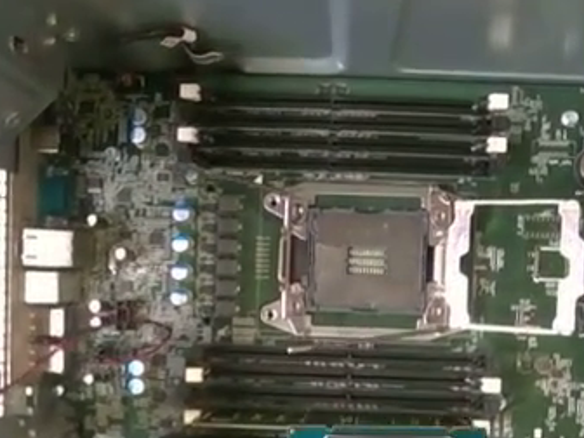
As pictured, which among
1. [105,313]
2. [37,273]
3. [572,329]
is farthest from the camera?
[105,313]

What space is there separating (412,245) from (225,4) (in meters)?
0.142

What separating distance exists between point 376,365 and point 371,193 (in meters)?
0.086

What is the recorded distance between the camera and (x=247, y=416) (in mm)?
334

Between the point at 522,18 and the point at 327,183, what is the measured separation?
12.1 cm

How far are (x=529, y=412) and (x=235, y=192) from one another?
18.6 centimetres

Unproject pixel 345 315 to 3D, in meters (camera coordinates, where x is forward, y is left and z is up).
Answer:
(0.341, -0.027, -0.048)

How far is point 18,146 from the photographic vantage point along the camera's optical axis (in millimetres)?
329

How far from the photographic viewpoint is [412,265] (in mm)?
339

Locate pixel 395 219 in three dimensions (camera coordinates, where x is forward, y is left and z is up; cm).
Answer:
(34.2, -5.2, -0.1)

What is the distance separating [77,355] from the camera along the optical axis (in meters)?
0.347

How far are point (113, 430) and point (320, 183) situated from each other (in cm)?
16.4

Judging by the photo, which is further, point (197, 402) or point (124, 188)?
point (124, 188)

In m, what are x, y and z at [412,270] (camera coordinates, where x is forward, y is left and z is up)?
(0.338, -0.060, -0.026)

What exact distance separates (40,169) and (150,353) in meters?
0.105

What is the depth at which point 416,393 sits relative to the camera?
0.334 metres

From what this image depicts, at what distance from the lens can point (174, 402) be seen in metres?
0.344

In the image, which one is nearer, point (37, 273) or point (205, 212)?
point (37, 273)

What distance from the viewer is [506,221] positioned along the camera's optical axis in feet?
1.119

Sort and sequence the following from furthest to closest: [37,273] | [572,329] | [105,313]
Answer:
[105,313], [37,273], [572,329]

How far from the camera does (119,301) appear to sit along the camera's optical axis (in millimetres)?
342

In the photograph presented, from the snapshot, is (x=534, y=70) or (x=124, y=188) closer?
(x=534, y=70)

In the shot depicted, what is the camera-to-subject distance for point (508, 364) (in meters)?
0.335
